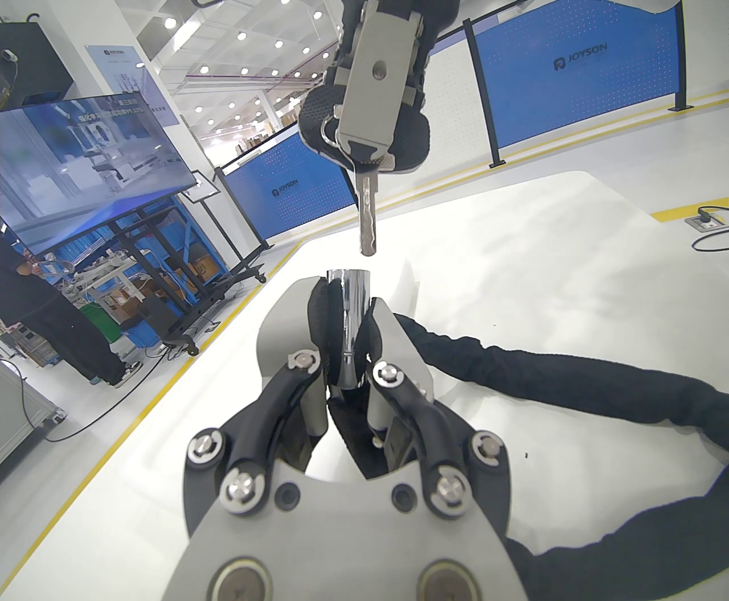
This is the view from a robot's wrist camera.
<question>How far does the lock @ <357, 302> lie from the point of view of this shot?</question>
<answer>11.2 centimetres</answer>
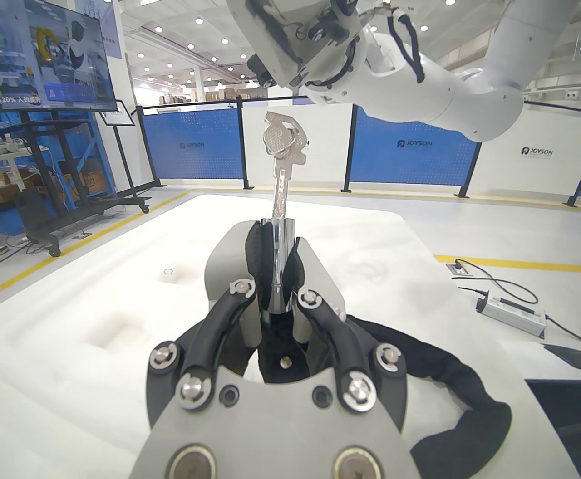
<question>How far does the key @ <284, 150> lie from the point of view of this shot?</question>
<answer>12.0 centimetres</answer>
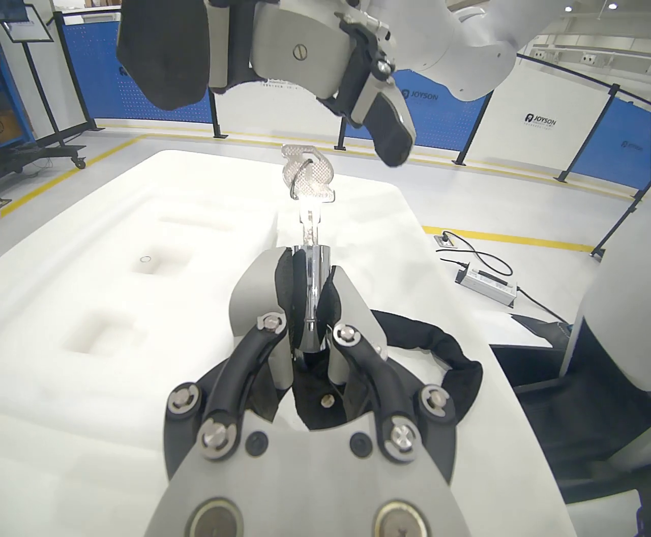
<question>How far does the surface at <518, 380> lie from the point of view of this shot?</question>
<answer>56.9 centimetres</answer>
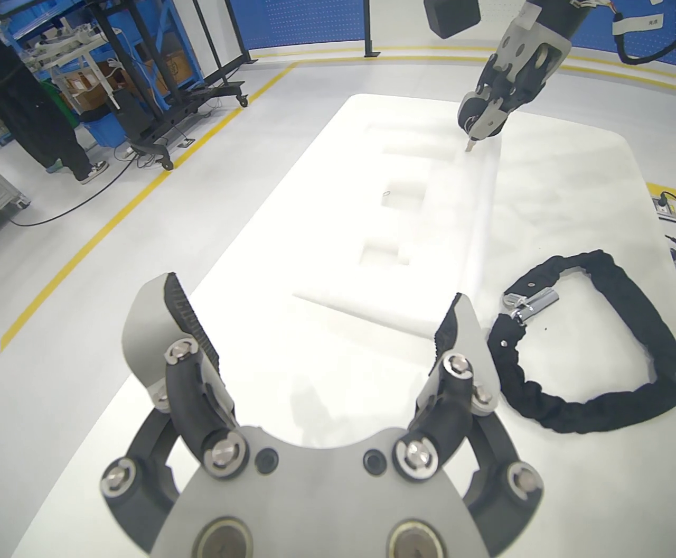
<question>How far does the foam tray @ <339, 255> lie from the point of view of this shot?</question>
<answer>31.0 centimetres</answer>
